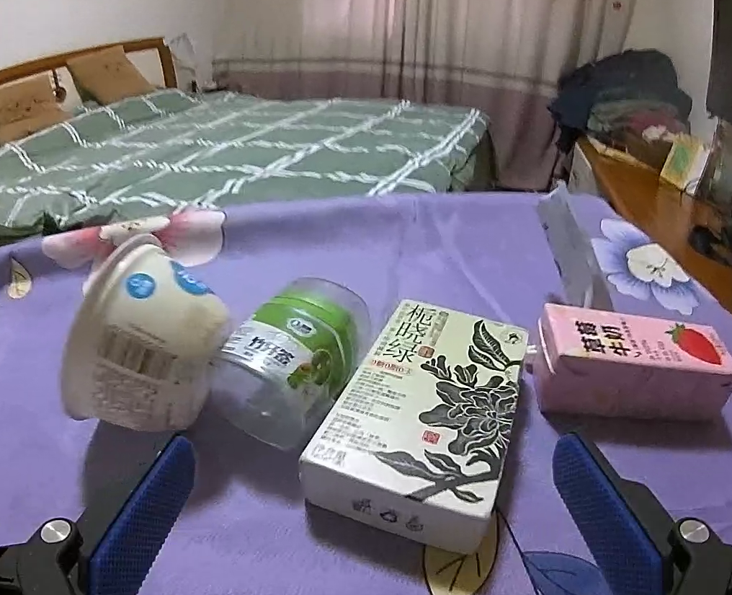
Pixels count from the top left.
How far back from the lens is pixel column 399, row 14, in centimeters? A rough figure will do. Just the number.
254
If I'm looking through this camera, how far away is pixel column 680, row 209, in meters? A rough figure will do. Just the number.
1.14
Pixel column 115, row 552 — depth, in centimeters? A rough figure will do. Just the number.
6
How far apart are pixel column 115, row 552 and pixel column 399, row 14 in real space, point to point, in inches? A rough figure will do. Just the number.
125
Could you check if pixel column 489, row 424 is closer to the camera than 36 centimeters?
yep
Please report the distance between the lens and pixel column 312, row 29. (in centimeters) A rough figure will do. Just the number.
274
